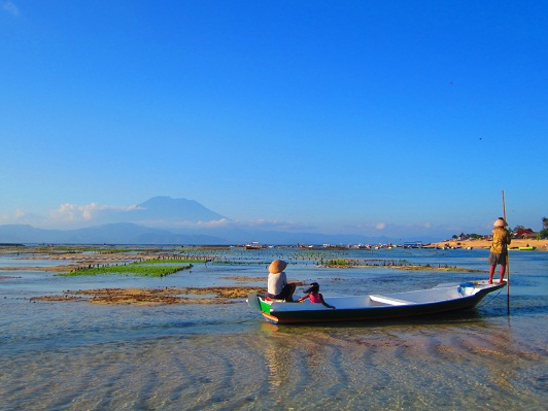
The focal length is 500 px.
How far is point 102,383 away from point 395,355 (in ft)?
22.2

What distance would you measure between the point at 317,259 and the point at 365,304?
57.9 m

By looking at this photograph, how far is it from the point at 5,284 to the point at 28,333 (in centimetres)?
1868

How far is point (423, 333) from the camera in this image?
15260 mm

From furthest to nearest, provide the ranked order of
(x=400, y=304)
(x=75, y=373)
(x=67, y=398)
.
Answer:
(x=400, y=304) > (x=75, y=373) > (x=67, y=398)

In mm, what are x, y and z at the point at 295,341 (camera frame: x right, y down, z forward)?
(602, 3872, 14271)

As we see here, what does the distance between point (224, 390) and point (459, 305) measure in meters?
11.7

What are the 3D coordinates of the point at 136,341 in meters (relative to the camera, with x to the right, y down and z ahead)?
(-3.87, 3.83, 14.21)

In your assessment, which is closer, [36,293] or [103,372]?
[103,372]

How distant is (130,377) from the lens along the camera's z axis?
416 inches

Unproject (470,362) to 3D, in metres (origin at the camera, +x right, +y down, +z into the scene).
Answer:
(4.59, 3.67, 11.66)

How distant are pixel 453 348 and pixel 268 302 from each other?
597cm

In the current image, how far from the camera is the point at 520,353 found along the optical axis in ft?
40.8

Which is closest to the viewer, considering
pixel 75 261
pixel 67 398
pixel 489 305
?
pixel 67 398

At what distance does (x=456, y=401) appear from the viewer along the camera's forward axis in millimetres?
8924

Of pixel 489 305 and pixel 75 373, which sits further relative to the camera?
pixel 489 305

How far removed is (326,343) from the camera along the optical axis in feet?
45.7

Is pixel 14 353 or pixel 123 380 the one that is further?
pixel 14 353

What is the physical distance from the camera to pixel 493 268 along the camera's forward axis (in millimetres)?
18987

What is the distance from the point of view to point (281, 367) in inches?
448

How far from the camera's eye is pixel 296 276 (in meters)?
40.4

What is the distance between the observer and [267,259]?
3072 inches

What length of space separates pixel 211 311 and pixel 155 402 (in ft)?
35.4
